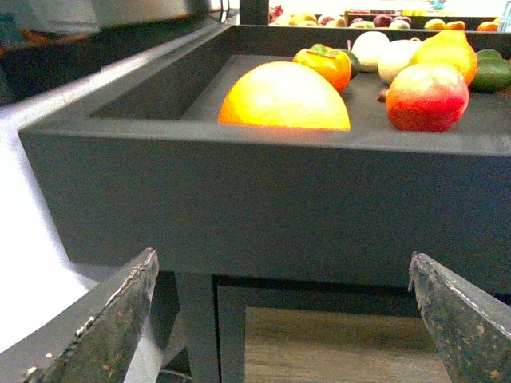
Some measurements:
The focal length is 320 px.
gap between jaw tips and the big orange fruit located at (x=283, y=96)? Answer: Around 129 millimeters, I'd say.
